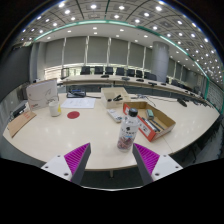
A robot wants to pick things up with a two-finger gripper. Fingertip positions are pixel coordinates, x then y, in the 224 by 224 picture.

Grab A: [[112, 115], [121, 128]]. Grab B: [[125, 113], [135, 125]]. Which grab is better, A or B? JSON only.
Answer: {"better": "B", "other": "misses"}

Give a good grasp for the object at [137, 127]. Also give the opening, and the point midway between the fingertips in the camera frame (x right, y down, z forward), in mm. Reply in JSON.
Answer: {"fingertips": [[125, 114], [142, 121]], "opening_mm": 66, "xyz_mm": [70, 21, 284]}

